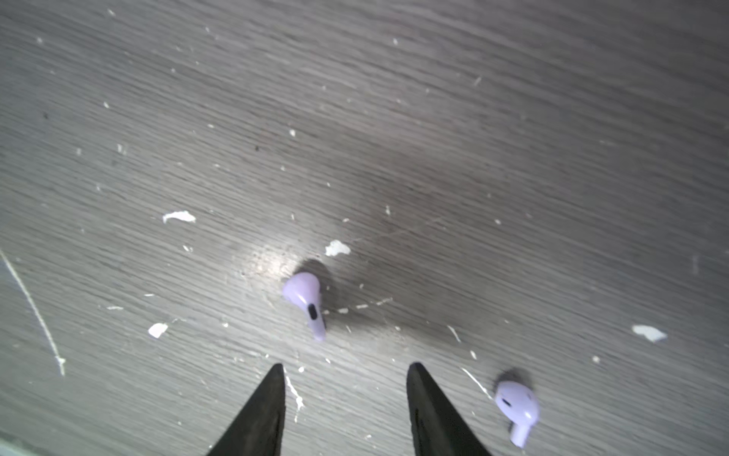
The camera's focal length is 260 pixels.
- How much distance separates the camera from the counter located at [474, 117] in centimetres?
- 9.7 cm.
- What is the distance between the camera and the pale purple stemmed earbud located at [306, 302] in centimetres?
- 10.7 cm.
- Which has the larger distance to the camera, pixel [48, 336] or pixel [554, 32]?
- Pixel [48, 336].
